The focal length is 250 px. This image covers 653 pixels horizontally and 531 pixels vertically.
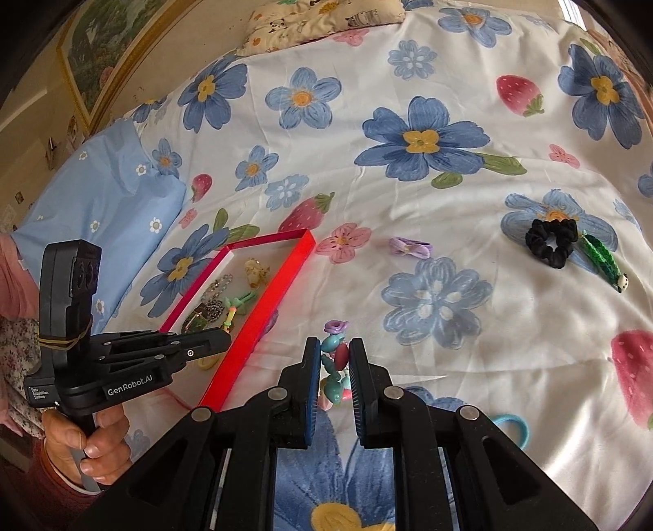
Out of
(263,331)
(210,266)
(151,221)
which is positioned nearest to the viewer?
(263,331)

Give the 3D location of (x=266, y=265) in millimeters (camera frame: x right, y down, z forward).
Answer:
(-97, -21, 365)

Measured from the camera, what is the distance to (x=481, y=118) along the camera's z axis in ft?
1.260

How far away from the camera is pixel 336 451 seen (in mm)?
154

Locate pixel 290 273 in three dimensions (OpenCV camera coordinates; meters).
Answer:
(-0.052, -0.008, 0.322)

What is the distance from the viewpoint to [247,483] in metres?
0.040

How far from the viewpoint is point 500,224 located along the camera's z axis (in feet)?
0.804

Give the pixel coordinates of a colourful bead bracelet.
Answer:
(336,370)

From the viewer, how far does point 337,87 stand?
44.9 centimetres

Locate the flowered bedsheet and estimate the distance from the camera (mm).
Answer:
(408, 213), 323 mm

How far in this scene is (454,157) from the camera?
1.248ft

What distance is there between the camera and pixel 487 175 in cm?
32.1

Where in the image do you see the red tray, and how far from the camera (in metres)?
(261, 311), 0.278 metres

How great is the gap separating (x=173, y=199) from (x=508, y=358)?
0.927m

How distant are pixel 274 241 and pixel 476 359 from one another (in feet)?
1.123

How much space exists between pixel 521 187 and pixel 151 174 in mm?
1103

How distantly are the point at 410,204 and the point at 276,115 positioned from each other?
1.380ft

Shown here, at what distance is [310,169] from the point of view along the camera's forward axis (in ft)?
1.743

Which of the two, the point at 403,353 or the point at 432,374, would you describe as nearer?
the point at 432,374

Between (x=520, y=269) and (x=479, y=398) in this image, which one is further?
(x=520, y=269)
